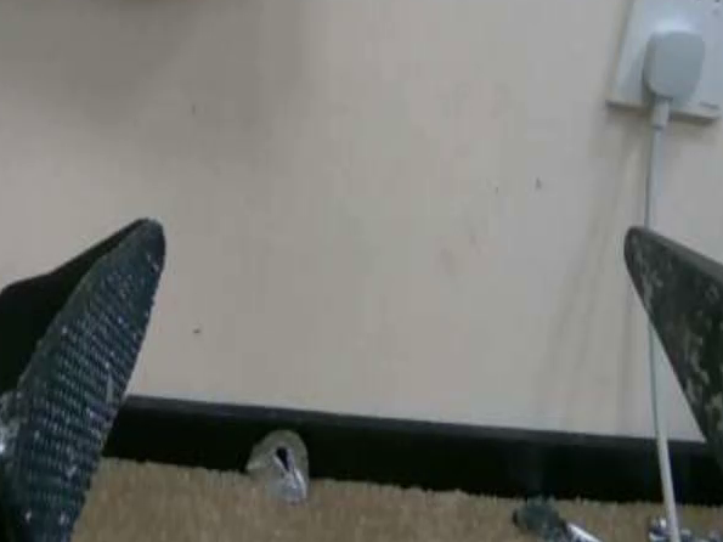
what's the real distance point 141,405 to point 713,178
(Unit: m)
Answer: I'd say 0.521 meters.
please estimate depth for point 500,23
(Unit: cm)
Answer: 40.7 centimeters.
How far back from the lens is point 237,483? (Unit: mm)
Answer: Somewhere near 599 millimeters.
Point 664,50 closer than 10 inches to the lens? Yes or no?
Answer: no
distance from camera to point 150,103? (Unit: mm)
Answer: The depth is 443 millimeters.
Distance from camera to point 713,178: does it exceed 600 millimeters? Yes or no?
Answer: no
